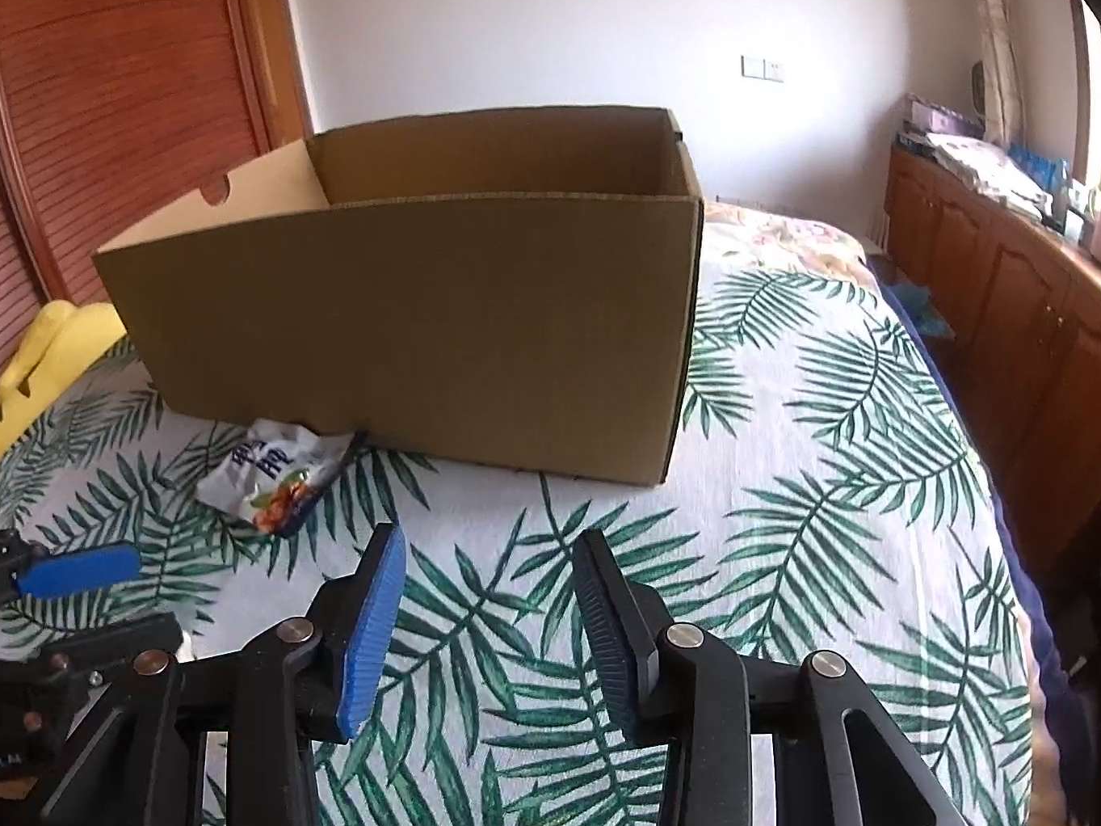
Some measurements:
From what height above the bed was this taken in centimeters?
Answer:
The camera is at 16.2 cm.
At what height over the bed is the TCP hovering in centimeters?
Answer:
The tips are 5.0 cm up.
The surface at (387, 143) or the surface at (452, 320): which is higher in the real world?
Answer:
The surface at (387, 143) is higher.
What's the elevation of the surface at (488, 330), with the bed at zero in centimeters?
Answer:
It's 7.3 cm up.
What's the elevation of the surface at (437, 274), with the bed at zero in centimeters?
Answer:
Its height is 9.4 cm.
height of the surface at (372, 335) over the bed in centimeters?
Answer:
Its height is 6.8 cm.
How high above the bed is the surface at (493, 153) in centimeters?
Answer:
Its height is 8.5 cm.
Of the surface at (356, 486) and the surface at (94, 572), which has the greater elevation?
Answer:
It's the surface at (94, 572).
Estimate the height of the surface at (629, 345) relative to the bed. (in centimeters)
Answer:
Its height is 7.1 cm.
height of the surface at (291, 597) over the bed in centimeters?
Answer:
Its height is 0.0 cm.
